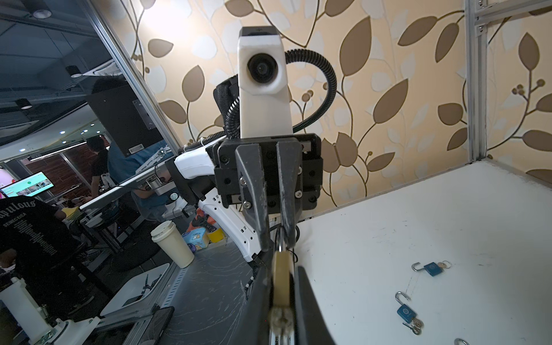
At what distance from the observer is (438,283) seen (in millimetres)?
422

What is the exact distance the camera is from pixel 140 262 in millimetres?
1367

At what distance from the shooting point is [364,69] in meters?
0.63

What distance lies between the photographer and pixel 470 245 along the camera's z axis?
461 millimetres

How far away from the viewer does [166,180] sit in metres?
0.84

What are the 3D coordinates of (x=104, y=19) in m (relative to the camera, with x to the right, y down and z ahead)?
(-0.548, -0.423, 0.592)

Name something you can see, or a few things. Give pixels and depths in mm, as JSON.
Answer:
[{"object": "key", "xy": [279, 320], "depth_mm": 64}, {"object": "brass padlock", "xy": [282, 280], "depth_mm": 82}]

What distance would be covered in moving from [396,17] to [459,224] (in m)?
0.58

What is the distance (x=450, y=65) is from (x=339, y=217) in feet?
1.94

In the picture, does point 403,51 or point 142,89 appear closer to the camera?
point 403,51

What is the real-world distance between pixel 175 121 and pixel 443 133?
0.98 metres

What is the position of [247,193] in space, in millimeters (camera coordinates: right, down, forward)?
(-32, 22, 173)

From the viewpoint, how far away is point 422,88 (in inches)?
25.65

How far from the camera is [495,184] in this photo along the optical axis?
57.2 centimetres

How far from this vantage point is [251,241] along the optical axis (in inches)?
19.72

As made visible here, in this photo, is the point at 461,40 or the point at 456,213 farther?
the point at 461,40

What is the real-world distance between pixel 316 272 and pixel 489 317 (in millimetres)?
351
